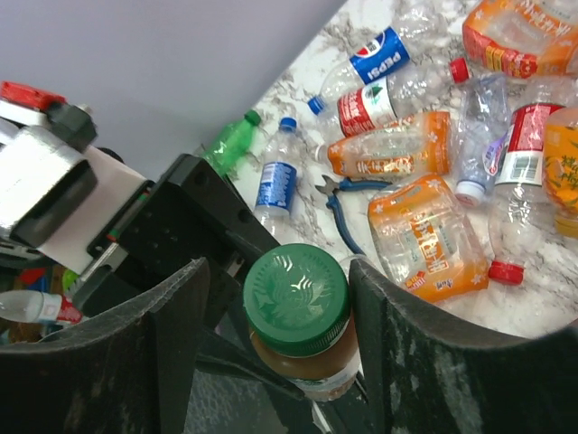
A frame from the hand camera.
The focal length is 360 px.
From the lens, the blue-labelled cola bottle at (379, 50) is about 53.7 centimeters away.
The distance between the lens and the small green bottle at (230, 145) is 70.4 centimeters.
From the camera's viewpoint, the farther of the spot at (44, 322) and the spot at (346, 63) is the spot at (44, 322).
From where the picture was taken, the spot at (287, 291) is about 12.7 centimeters away.
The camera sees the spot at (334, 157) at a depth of 53.1 centimeters.
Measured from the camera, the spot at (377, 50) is 53.8 centimeters away.
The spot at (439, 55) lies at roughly 54.0 centimeters from the camera.
